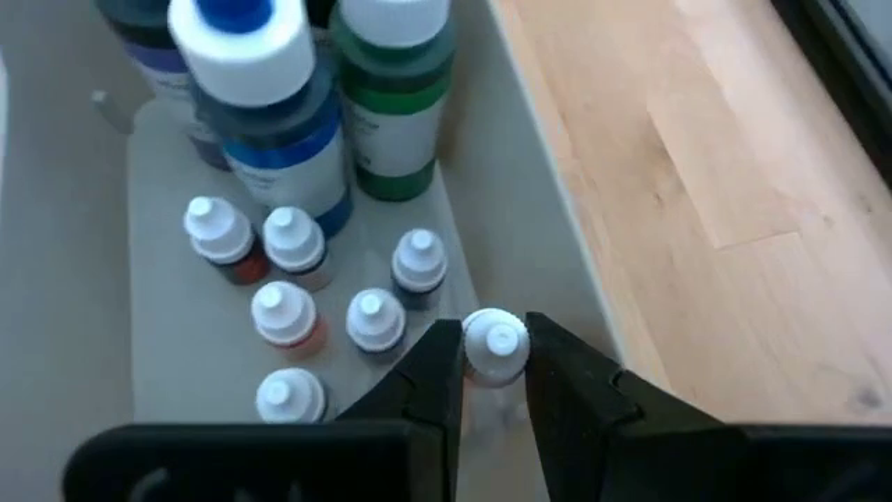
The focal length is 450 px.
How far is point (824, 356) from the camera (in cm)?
19.2
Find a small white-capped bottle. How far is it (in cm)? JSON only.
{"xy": [296, 246], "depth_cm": 13.3}
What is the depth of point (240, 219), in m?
0.14
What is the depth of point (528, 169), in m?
0.12
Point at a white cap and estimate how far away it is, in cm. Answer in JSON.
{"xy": [395, 23], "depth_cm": 10.3}
